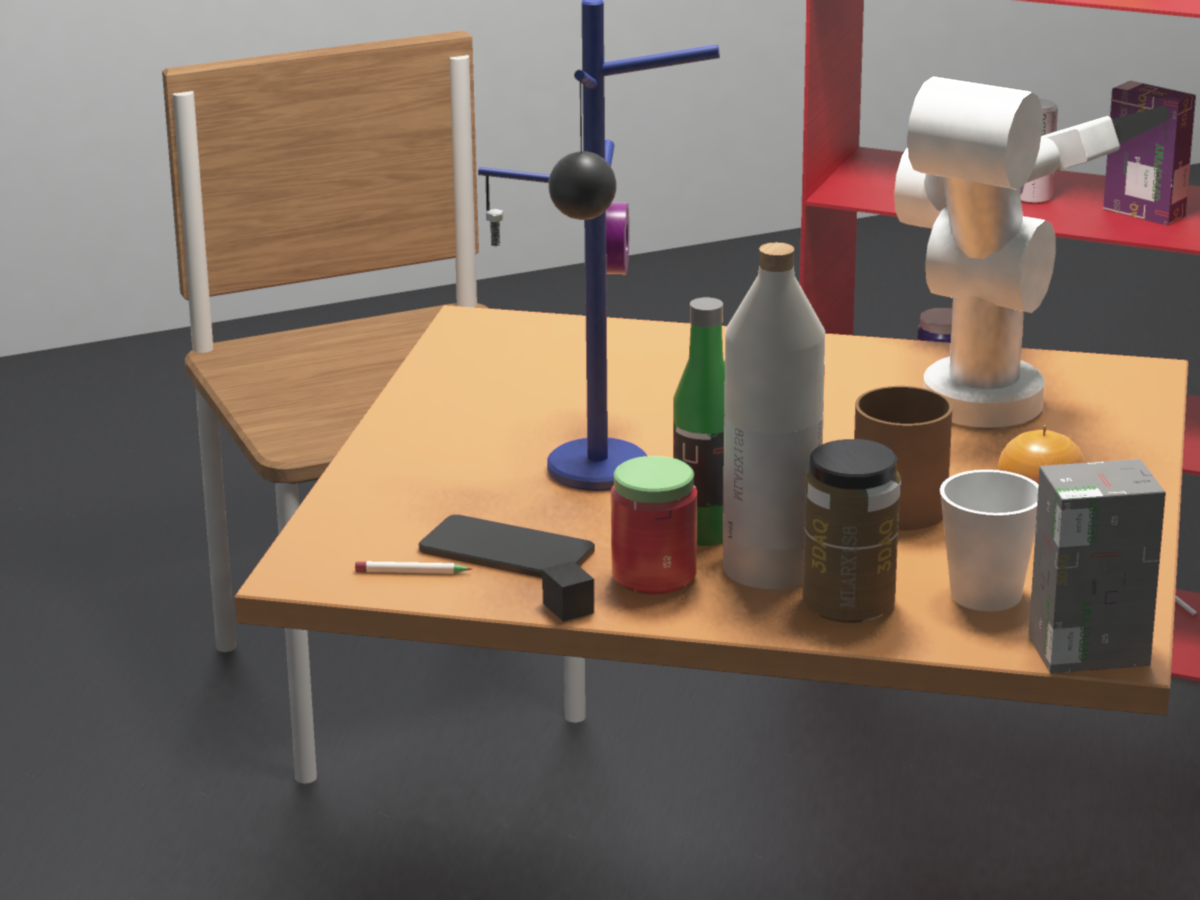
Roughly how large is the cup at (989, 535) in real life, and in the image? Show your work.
Physical span ≈ 12.7 cm
Endpoints: (989, 470), (989, 610)
Apparent span = 610 − 470 = 140 px
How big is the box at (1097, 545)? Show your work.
Physical span ≈ 17.7 cm
Endpoints: (1090, 669), (1103, 462)
Apparent span = √((1103 − 1090)² + (669 − 462)²) = 207 px
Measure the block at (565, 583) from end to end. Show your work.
Physical span ≈ 5.0 cm
Endpoints: (561, 564), (575, 618)
Apparent span = √((575 − 561)² + (618 − 564)²) = 56 px
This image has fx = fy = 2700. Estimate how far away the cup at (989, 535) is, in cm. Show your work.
Distance from the camera = focal length × physical span ÷ apparent span = 2700 × 12.7 ÷ 140 = 244.9 cm
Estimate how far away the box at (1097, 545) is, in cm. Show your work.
Distance from the camera = focal length × physical span ÷ apparent span = 2700 × 17.7 ÷ 207 = 230.9 cm
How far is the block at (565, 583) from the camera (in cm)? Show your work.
Distance from the camera = focal length × physical span ÷ apparent span = 2700 × 5.0 ÷ 56 = 241.1 cm
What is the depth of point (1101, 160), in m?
5.581
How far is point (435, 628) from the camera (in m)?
2.404
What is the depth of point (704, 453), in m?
2.474
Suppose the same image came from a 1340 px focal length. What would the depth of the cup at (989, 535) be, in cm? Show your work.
Distance from the camera = focal length × physical span ÷ apparent span = 1340 × 12.7 ÷ 140 = 121.6 cm
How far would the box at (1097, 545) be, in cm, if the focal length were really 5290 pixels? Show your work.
Distance from the camera = focal length × physical span ÷ apparent span = 5290 × 17.7 ÷ 207 = 452.3 cm
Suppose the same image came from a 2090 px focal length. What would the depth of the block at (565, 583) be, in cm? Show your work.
Distance from the camera = focal length × physical span ÷ apparent span = 2090 × 5.0 ÷ 56 = 186.6 cm
